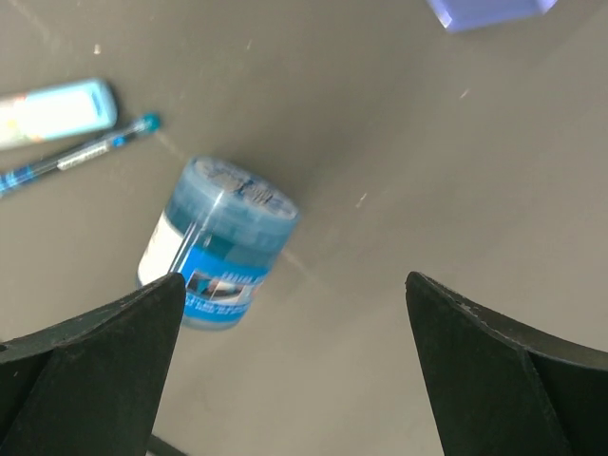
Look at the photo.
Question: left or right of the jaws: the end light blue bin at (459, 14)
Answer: Right, I think.

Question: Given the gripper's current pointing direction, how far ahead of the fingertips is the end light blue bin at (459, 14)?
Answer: About 123 mm, forward only.

